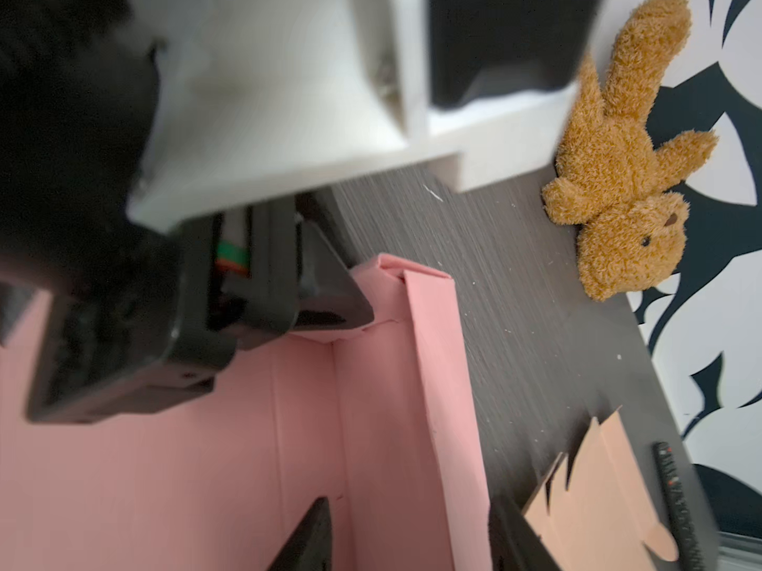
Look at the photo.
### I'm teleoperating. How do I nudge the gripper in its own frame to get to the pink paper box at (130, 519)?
Go 119 mm left, 54 mm down and 36 mm forward.

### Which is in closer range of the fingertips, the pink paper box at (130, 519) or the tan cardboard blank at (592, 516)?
Should be the pink paper box.

